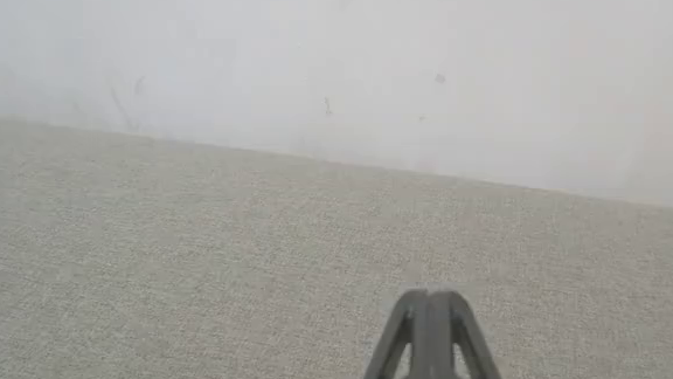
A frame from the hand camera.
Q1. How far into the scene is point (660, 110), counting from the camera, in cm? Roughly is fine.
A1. Approx. 53 centimetres.

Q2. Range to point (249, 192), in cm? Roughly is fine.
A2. Approx. 45 centimetres.

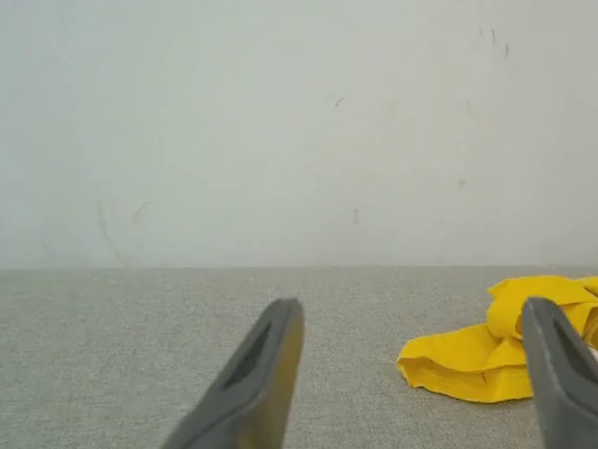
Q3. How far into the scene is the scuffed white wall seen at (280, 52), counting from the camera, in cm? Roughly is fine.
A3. Approx. 54 centimetres.

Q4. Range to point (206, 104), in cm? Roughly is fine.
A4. Approx. 56 centimetres.

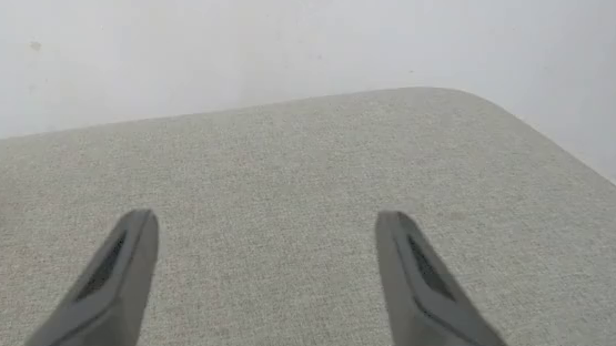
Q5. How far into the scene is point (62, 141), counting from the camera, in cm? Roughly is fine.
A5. Approx. 44 centimetres.

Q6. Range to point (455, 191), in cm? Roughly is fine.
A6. Approx. 36 centimetres.

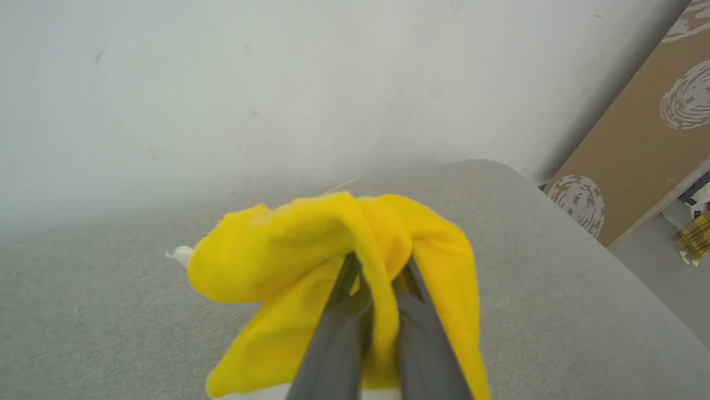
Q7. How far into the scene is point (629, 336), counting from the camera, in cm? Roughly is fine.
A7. Approx. 42 centimetres.

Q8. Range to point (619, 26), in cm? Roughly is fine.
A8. Approx. 67 centimetres.

